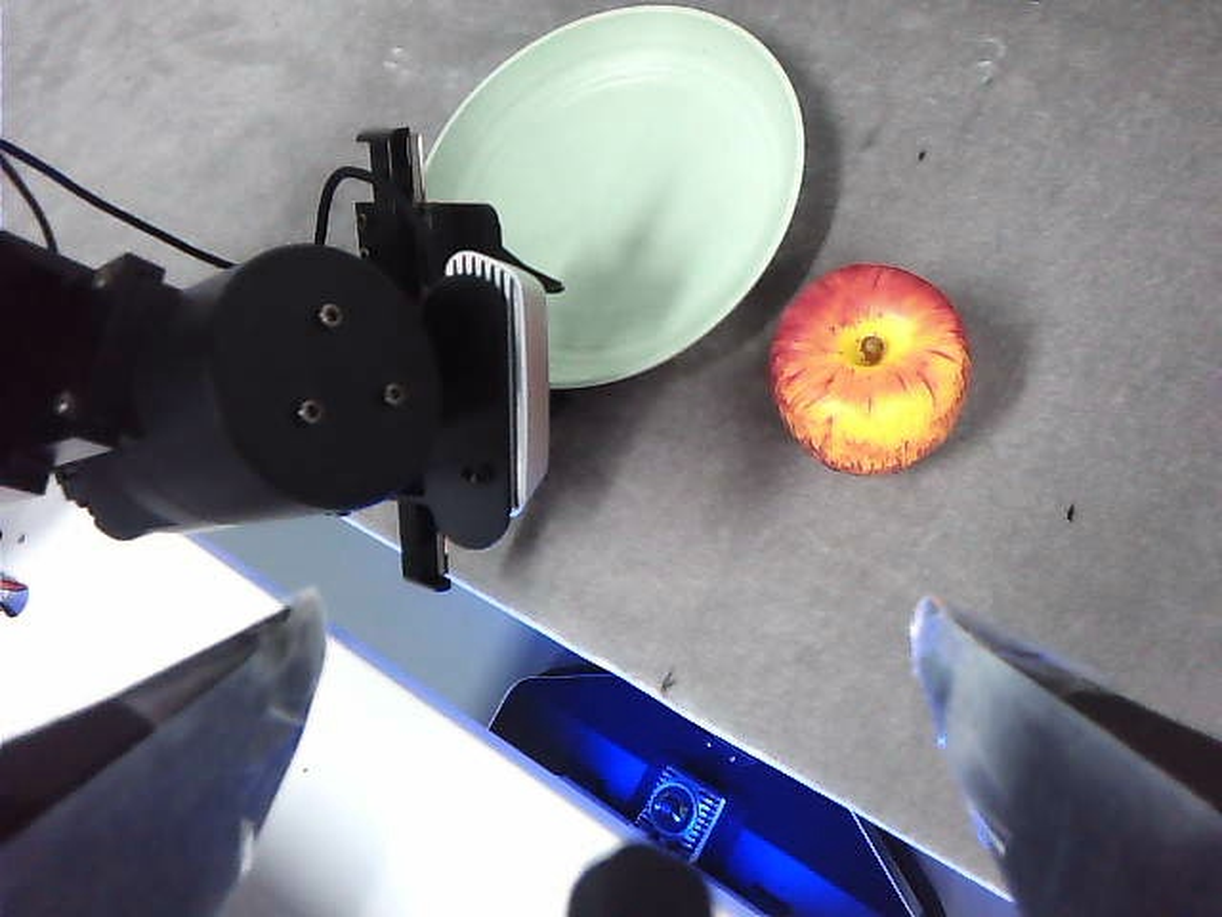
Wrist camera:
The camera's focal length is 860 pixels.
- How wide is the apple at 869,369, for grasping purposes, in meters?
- Around 0.065 m, I'd say.
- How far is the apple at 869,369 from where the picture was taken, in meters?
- 0.288 m, roughly.
